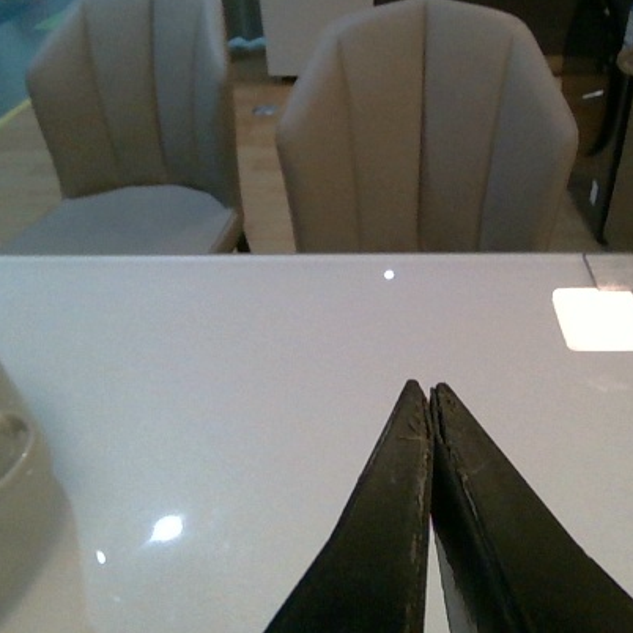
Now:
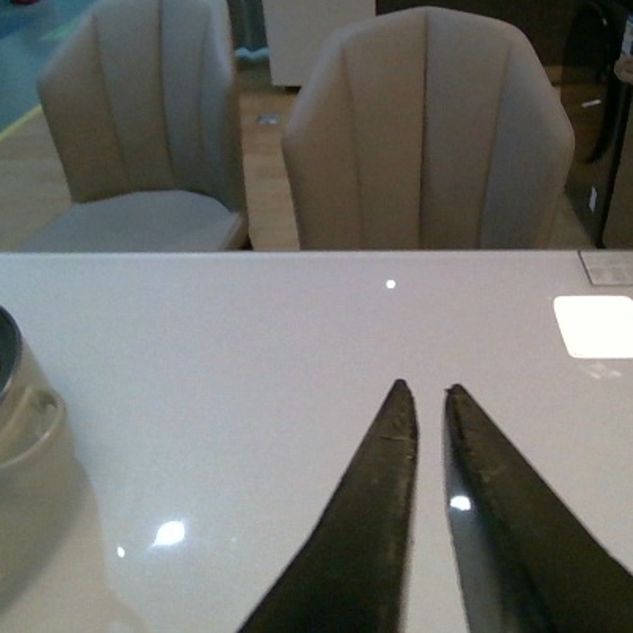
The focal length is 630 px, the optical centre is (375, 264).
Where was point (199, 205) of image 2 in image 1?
[192, 200]
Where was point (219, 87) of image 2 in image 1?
[212, 79]
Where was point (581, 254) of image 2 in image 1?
[586, 257]
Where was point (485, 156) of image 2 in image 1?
[486, 152]
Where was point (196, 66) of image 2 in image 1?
[188, 58]
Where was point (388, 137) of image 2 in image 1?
[385, 132]
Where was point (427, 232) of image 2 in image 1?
[426, 229]
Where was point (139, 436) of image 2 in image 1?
[123, 453]
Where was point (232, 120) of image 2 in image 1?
[225, 113]
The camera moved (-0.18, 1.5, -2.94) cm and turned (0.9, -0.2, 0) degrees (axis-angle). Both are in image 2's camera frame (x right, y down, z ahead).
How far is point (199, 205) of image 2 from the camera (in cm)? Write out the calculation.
Match in image 1: (192, 200)
Lens distortion: small
Without the rotation = (192, 200) rotated by (-0.9, 0.2, 0) degrees = (195, 210)
Parallax in y = 210 − 205 = 5 px, too small to triangulate
Depth by eye ≈ 151.6 cm
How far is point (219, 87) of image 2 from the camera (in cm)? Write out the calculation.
Match in image 1: (212, 79)
Lens distortion: small
Without the rotation = (212, 79) rotated by (-0.9, 0.2, 0) degrees = (215, 90)
Parallax in x = 215 − 219 = -4 px, too small to triangulate
Depth by eye ≈ 129.0 cm
